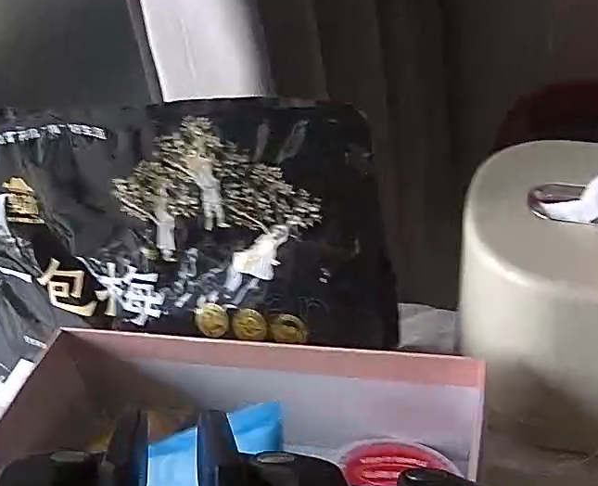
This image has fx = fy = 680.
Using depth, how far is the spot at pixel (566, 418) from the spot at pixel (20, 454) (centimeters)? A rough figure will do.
24 centimeters.
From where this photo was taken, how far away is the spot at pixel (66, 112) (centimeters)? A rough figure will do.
30 centimeters.
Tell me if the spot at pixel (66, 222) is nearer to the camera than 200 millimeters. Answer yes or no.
No.
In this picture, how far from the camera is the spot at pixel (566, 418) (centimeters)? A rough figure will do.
28 centimeters.
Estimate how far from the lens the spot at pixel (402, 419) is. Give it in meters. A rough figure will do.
0.28 meters.
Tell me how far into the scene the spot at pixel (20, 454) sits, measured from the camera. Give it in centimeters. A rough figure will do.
27 centimeters.
